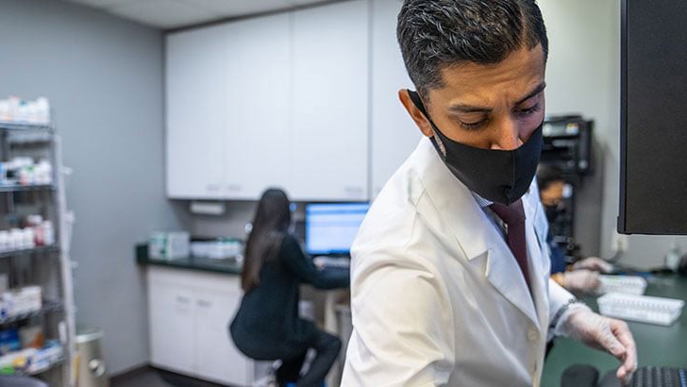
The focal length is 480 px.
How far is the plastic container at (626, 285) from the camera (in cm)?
187.0
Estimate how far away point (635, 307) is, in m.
1.48
